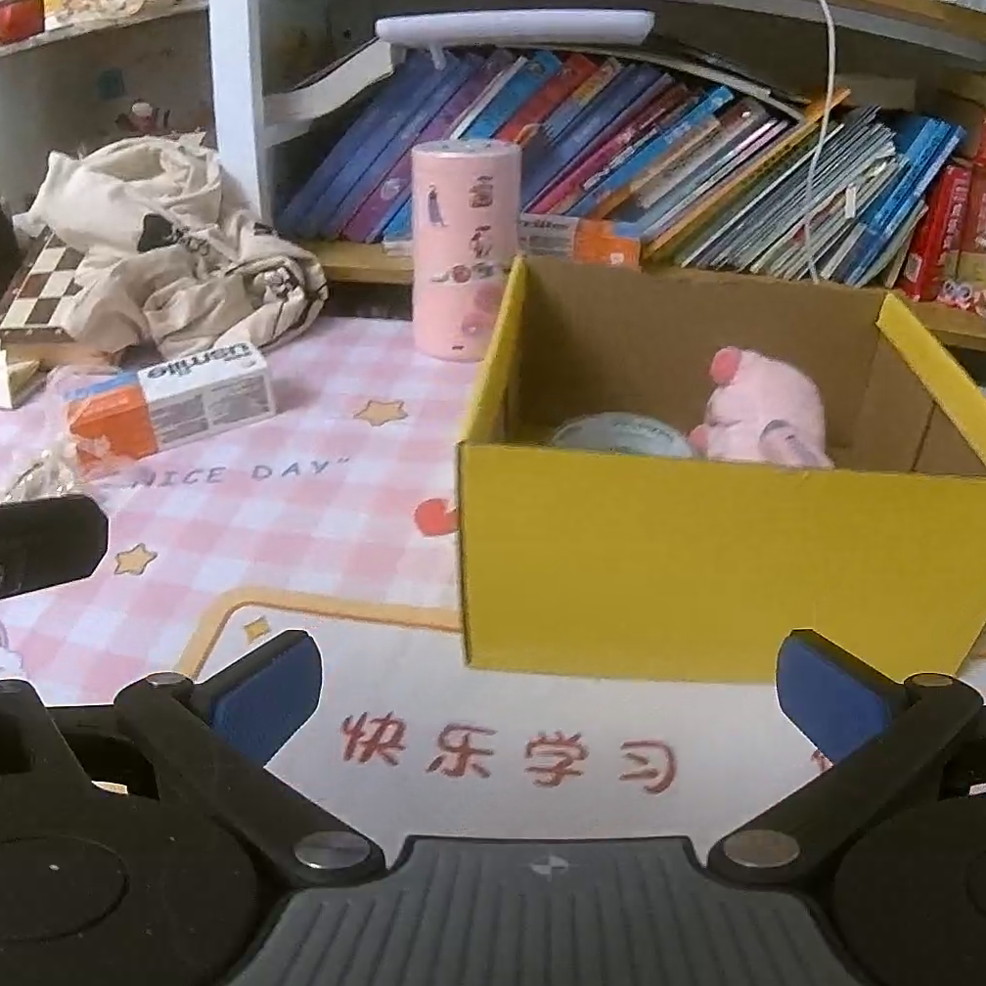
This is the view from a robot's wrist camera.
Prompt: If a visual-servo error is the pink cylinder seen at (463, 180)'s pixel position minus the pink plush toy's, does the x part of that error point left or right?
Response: left

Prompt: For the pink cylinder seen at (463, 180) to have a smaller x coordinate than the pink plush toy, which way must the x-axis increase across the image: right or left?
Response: right

